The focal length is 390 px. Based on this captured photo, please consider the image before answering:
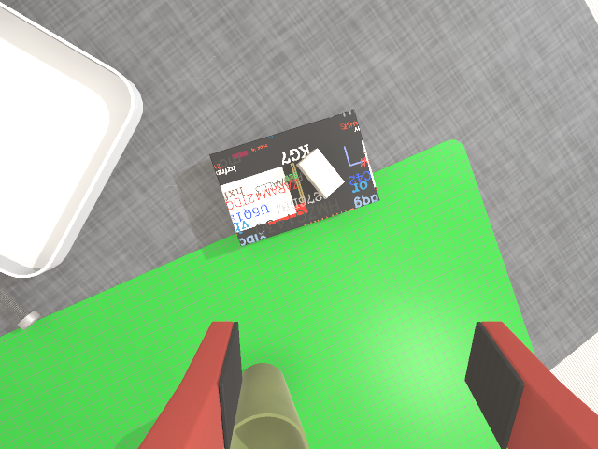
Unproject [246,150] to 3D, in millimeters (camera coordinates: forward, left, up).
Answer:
(364, 50, 70)

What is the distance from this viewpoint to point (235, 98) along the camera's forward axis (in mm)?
393

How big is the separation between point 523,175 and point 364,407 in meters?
0.325

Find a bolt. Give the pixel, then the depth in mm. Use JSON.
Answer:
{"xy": [19, 311], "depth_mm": 380}

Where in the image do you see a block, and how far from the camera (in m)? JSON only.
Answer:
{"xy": [320, 173], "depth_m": 0.350}

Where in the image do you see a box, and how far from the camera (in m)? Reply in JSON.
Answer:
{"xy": [280, 185], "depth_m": 0.372}

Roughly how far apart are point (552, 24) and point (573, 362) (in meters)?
1.249

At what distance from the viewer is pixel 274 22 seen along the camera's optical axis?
15.30 inches

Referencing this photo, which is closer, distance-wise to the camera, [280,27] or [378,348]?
[280,27]

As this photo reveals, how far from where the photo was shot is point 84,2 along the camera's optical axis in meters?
0.366

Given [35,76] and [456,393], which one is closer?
[35,76]

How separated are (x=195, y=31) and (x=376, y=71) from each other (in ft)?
0.615

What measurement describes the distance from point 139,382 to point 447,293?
1.168 feet

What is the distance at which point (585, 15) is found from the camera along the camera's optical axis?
42.7 cm

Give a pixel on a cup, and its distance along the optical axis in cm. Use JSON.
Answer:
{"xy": [266, 401], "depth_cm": 34.0}

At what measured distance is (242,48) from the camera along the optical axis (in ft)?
1.273

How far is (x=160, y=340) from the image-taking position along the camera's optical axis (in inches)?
16.25

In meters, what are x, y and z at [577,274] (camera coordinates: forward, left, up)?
(0.466, -0.337, -0.060)

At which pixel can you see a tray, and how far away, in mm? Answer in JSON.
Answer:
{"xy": [54, 140], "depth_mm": 375}

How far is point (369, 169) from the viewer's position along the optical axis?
380mm

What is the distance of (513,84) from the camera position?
42.7 centimetres

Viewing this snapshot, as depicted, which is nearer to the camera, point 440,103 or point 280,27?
point 280,27
